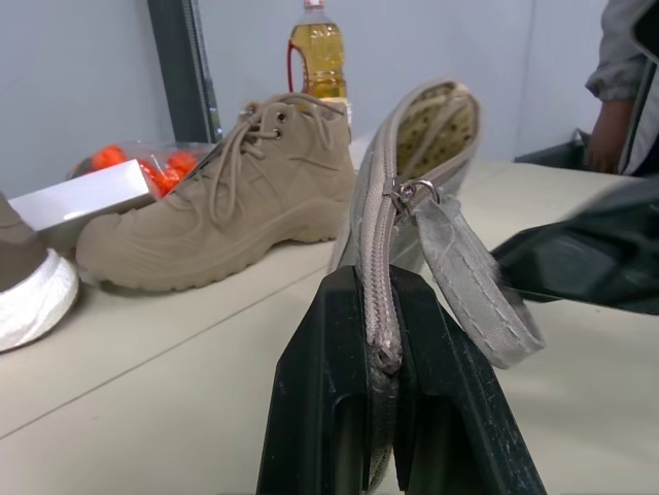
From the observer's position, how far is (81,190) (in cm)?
32.3

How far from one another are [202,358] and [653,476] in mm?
226

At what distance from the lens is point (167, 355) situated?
254 mm

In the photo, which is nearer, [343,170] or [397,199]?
[397,199]

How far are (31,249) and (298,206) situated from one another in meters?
0.200

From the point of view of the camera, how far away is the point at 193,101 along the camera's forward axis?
2.766 ft

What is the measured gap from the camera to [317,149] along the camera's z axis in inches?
13.93

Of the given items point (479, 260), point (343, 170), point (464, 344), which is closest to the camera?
point (464, 344)

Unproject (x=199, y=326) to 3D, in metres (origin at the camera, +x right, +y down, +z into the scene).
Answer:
(-0.089, 0.053, 0.280)

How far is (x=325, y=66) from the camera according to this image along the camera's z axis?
68.4cm

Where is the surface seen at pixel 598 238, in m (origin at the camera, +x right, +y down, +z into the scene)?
(0.065, -0.003, 0.097)

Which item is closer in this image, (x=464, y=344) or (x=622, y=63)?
(x=464, y=344)

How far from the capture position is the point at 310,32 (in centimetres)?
66.1

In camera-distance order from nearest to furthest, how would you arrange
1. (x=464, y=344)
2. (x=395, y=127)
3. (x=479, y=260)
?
(x=464, y=344) → (x=479, y=260) → (x=395, y=127)

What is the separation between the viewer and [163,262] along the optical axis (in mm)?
308

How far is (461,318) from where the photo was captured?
0.275ft

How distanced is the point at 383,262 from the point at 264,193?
26.9cm

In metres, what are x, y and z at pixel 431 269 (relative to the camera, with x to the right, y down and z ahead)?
(0.024, 0.005, 0.093)

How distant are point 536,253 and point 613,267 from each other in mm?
18

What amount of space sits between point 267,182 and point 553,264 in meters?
0.273

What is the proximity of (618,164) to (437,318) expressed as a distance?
0.976 metres

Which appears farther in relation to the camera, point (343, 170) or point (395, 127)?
point (343, 170)

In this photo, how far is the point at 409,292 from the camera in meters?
0.078
